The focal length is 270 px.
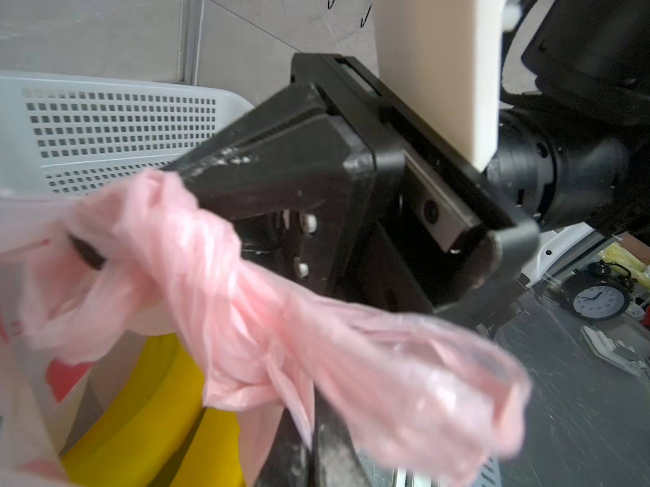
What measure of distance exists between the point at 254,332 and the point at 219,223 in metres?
0.025

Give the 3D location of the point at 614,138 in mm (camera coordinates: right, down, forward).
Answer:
(110, -37, 107)

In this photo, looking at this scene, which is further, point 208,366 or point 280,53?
point 280,53

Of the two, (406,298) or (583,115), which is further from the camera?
(583,115)

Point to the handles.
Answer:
(214, 273)

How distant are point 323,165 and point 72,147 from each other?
478 millimetres

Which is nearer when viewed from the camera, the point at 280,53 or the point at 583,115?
the point at 583,115

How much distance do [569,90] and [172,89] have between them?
50.4 centimetres

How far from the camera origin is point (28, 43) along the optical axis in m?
0.410

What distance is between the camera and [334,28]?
0.588 m

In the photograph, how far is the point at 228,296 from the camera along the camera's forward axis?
0.060 metres

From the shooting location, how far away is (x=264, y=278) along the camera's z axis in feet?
0.207

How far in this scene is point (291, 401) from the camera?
0.066 meters

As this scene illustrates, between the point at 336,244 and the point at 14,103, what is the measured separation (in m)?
0.463

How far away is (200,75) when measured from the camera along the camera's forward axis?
735mm

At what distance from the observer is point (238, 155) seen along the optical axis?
0.220 ft

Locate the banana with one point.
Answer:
(159,404)

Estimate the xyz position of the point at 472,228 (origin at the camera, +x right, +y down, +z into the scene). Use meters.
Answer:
(0.033, -0.003, 0.063)

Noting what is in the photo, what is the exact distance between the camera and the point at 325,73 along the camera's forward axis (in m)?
0.090
